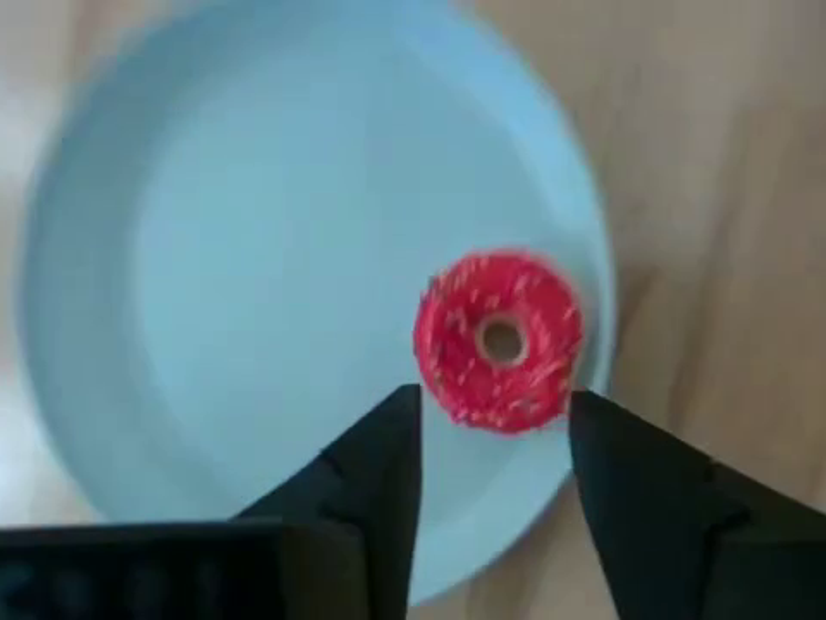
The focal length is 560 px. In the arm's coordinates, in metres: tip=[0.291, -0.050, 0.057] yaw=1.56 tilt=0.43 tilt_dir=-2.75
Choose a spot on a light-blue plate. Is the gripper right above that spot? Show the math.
Light-blue plate: at (315, 143)
Spot straight below the gripper: (517, 395)
Error right in the picture ≈ -0.064 m
Error up in the picture ≈ 0.078 m
Picture right, in the arm's axes = (cos(yaw), sin(yaw)) = (cos(1.56), sin(1.56)) = (0.011, 1.000)
Picture up, in the arm's axes = (-sin(yaw), cos(yaw)) = (-1.000, 0.011)
Move = error right · picture right + error up · picture up = -0.064 · (0.011, 1.000) + 0.078 · (-1.000, 0.011) = (-0.079, -0.063) m
New position = tip + move = (0.291, -0.050) + (-0.079, -0.063) = (0.212, -0.113) m
Length of the move = √((-0.079)² + (-0.063)²) = 0.101 m
Lined up (within 0.02 m)? 0.101 ≥ 0.02, so no
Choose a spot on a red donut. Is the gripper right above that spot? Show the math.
Red donut: at (499, 316)
Spot straight below the gripper: (517, 395)
Error right in the picture ≈ -0.004 m
Error up in the picture ≈ 0.021 m
Picture right, in the arm's axes = (cos(yaw), sin(yaw)) = (cos(1.56), sin(1.56)) = (0.011, 1.000)
Picture up, in the arm's axes = (-sin(yaw), cos(yaw)) = (-1.000, 0.011)
Move = error right · picture right + error up · picture up = -0.004 · (0.011, 1.000) + 0.021 · (-1.000, 0.011) = (-0.021, -0.004) m
New position = tip + move = (0.291, -0.050) + (-0.021, -0.004) = (0.270, -0.054) m
Length of the move = √((-0.021)² + (-0.004)²) = 0.021 m
Lined up (within 0.02 m)? 0.021 ≥ 0.02, so no
